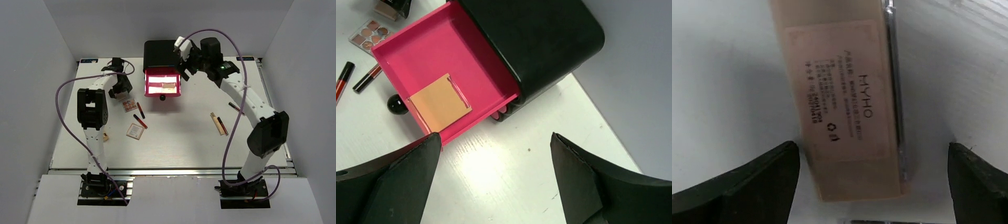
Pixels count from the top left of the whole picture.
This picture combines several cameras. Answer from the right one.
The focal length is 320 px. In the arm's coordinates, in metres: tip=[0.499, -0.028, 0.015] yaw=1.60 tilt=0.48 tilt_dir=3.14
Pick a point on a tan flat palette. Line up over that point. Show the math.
Tan flat palette: at (842, 90)
Spot straight below the gripper: (872, 149)
Error right in the picture ≈ -0.011 m
Error up in the picture ≈ 0.031 m
Picture right, in the arm's axes = (cos(yaw), sin(yaw)) = (cos(1.60), sin(1.60)) = (-0.029, 1.000)
Picture up, in the arm's axes = (-sin(yaw), cos(yaw)) = (-1.000, -0.029)
Move = error right · picture right + error up · picture up = -0.011 · (-0.029, 1.000) + 0.031 · (-1.000, -0.029) = (-0.031, -0.012) m
Target = tip + move = (0.499, -0.028) + (-0.031, -0.012) = (0.468, -0.040) m
Distance to move = √((-0.031)² + (-0.012)²) = 0.033 m
Lined up to begin with (within 0.02 m)? 0.033 ≥ 0.02, so no
